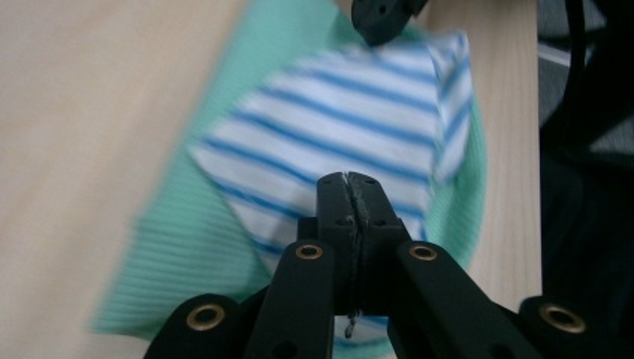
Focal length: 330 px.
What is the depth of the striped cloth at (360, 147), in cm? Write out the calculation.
True span ≈ 12.5 cm
Opposite edges: (212, 180), (468, 124)
Span in pixels = √((468 − 212)² + (180 − 124)²) = 262 px
Distance = focal length × true span ÷ span in pixels = 330 × 12.5 ÷ 262 = 15.7 cm
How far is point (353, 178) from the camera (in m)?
0.100
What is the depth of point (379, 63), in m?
0.168
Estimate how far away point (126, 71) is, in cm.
16.5
